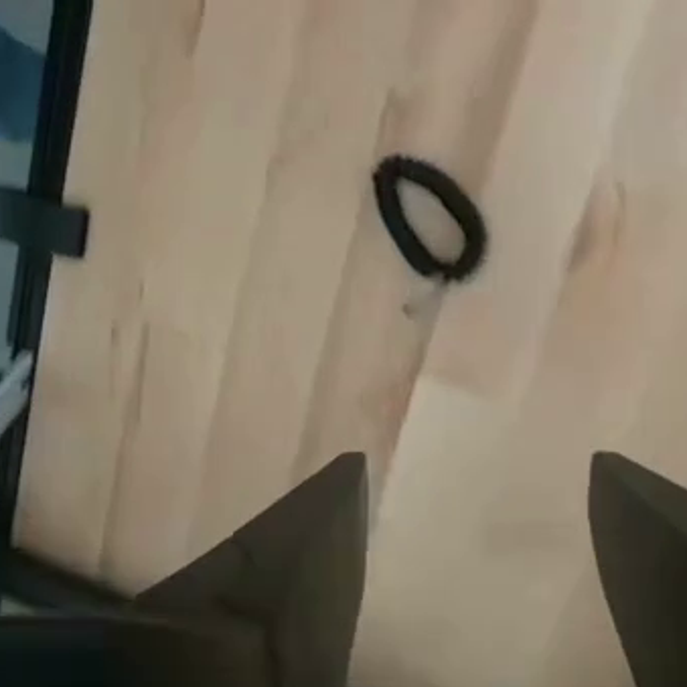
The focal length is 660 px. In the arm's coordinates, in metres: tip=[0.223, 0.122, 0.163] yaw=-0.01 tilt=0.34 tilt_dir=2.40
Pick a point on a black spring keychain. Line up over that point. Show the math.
Black spring keychain: pixel (402, 169)
Where the gripper would land: (553, 359)
Offset right in the picture: about -0.064 m
Offset up in the picture: about 0.079 m
Picture right, in the arm's axes = (cos(yaw), sin(yaw)) = (cos(-0.01), sin(-0.01)) = (1.000, -0.010)
Picture up, in the arm's axes = (-sin(yaw), cos(yaw)) = (0.010, 1.000)
Move = offset right * picture right + offset up * picture up = -0.064 * (1.000, -0.010) + 0.079 * (0.010, 1.000) = (-0.063, 0.080) m
New position = tip + move = (0.223, 0.122) + (-0.063, 0.080) = (0.160, 0.202) m
Length of the move = sqrt((-0.063)^2 + 0.080^2) = 0.102 m
Lined up before the move (within 0.02 m)? 0.102 >= 0.02, so no
